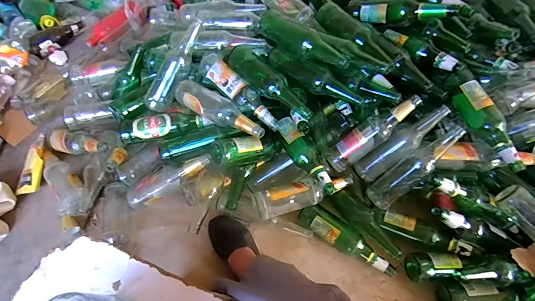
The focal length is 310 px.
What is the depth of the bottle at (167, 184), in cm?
81.4
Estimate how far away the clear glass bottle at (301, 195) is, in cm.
76.9
